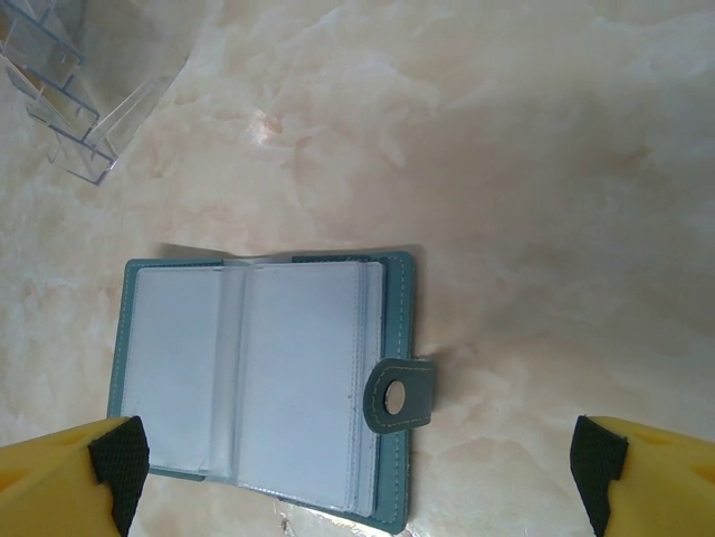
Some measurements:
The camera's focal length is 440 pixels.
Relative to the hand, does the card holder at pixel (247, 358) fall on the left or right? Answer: left
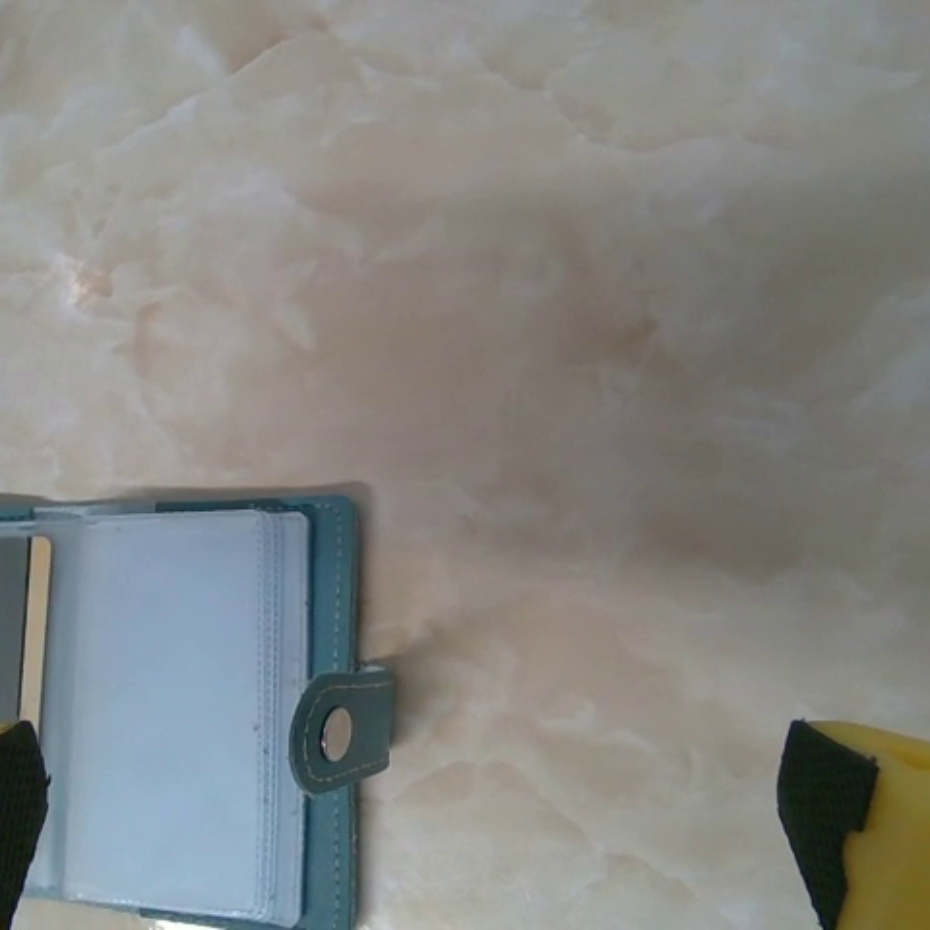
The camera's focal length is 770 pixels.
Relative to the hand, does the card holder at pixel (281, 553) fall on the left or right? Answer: left
